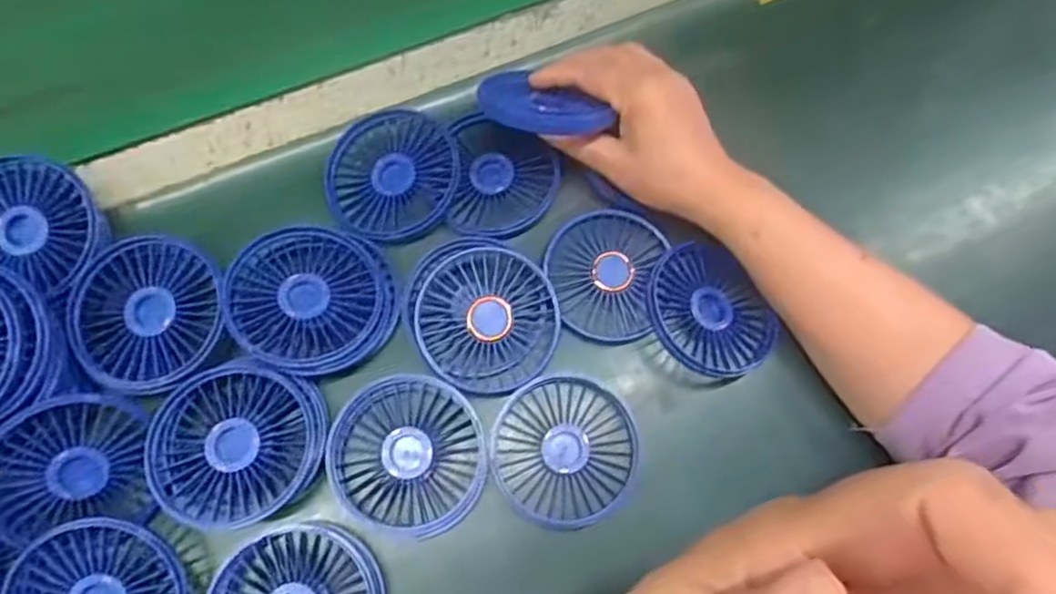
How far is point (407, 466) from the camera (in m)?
0.40
